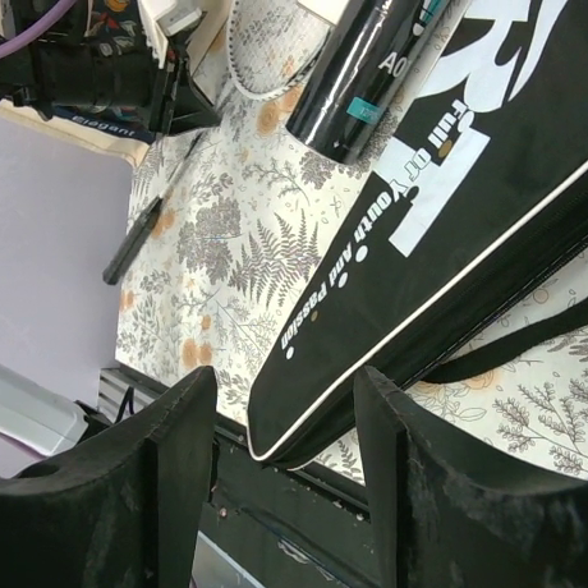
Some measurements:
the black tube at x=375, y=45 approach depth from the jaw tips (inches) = 11.6
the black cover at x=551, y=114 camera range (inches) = 9.9
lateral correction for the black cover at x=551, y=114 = right
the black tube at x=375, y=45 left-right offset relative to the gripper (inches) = 2.6 right
